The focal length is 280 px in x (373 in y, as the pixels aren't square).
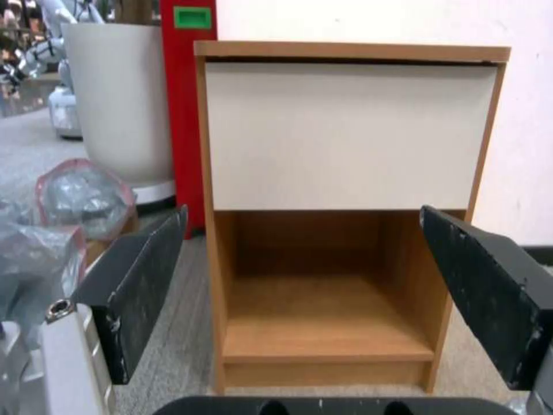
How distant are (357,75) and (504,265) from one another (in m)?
0.294

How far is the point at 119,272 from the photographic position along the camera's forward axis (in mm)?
82

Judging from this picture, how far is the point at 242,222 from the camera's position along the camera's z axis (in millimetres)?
724

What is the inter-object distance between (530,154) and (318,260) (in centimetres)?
60.9

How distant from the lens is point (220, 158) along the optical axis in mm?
367

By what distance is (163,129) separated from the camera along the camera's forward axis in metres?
0.945

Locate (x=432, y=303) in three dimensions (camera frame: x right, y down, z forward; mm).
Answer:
(277, 127, 498)

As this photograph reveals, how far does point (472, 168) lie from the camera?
38.1 centimetres

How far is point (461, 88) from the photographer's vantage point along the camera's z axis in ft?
1.140

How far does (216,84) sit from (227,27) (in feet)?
1.150

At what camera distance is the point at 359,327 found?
1.749ft

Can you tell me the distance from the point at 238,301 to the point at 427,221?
505 mm

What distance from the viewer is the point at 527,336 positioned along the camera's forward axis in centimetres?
7.1

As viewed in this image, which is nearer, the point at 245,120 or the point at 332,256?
the point at 245,120

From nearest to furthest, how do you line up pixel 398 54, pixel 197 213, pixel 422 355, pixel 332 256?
pixel 398 54 < pixel 422 355 < pixel 332 256 < pixel 197 213

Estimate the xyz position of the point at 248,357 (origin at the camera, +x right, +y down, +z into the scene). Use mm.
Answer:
(-48, 189, 475)

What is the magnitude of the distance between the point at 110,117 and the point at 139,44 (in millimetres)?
192

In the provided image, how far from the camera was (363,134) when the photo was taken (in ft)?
1.189

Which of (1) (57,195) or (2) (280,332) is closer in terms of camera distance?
(2) (280,332)

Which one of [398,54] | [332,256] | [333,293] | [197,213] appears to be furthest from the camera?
[197,213]

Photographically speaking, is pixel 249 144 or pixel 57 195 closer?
pixel 249 144

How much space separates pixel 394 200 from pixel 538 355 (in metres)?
0.339

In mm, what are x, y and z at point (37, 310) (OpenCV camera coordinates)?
(-474, 152, 551)
